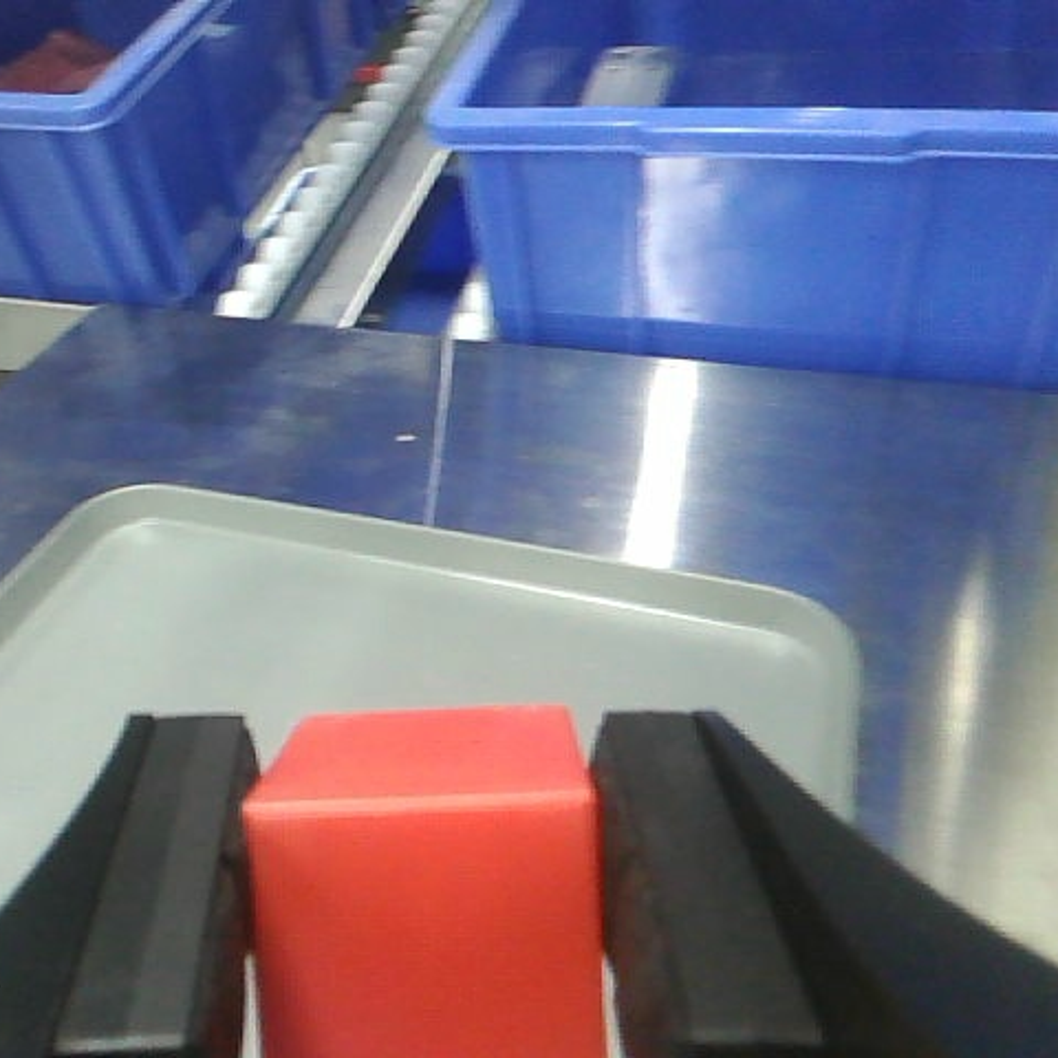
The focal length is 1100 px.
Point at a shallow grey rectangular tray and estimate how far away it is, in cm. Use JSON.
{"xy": [166, 600], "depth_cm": 46.7}
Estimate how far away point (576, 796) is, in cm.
10.1
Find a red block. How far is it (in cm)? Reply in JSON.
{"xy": [426, 843], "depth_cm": 10.1}
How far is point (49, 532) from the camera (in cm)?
52.7
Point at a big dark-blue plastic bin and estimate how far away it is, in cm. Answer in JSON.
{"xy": [871, 186], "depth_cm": 51.1}
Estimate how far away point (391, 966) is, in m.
0.10
